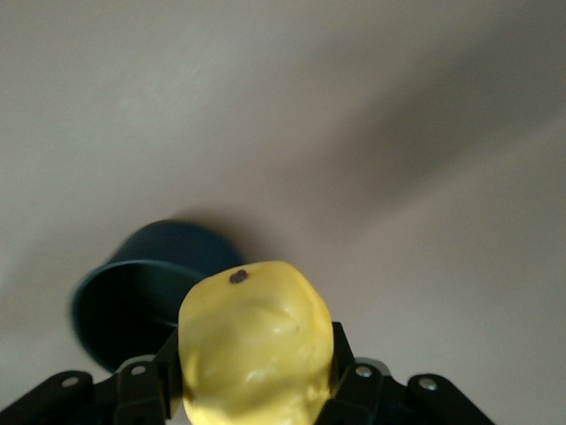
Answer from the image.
Pixel <256, 321> — depth?

~0.121 m

Depth of pixel <347, 16> from the viewer?

~0.272 m

How far back from the lens is pixel <440, 128>?

~0.306 m

How far back from the lens is pixel <105, 321>?

~0.351 m

